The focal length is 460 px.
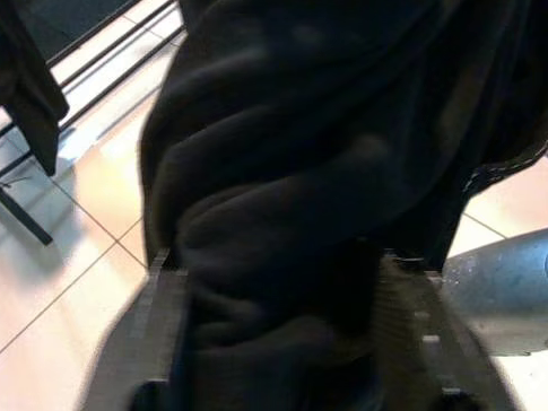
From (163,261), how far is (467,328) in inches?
2.30

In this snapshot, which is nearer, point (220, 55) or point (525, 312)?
point (220, 55)

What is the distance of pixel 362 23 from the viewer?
8.4cm

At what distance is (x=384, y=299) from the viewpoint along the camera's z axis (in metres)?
0.092

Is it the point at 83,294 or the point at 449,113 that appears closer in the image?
the point at 449,113

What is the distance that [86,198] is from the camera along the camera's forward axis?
3.398 ft

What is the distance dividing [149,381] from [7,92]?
849 millimetres

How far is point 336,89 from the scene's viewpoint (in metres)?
0.089

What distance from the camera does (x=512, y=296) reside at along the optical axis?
1.160ft

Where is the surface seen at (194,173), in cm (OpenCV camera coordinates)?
(-1.6, -0.7, 9.4)

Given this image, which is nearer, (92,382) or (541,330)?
(92,382)

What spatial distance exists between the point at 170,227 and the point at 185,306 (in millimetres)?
22

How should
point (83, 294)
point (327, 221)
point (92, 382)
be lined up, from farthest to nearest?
point (83, 294) > point (327, 221) > point (92, 382)

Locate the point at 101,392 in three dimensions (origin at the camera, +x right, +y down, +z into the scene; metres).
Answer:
(-0.025, 0.027, 0.065)

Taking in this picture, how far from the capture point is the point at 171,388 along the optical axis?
71 millimetres

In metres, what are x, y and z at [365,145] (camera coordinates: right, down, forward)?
(0.018, -0.012, 0.090)

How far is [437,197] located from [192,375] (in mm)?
64

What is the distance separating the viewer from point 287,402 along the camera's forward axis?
0.091 m

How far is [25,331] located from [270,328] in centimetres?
96.4

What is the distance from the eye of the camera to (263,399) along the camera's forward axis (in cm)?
8.8

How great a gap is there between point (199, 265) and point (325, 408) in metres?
0.040

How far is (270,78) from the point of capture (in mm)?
88

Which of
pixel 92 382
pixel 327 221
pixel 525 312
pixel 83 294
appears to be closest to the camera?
pixel 92 382
